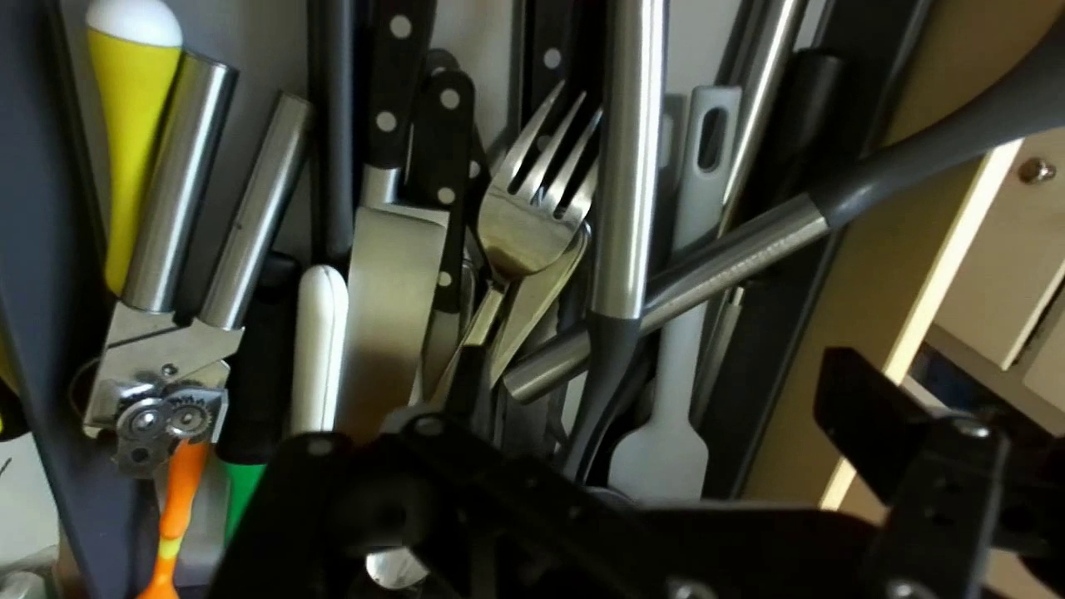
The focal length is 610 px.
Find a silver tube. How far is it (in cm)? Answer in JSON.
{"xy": [283, 150], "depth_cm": 23.9}
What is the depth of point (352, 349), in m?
0.281
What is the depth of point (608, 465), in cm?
34.3
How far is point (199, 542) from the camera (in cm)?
34.9
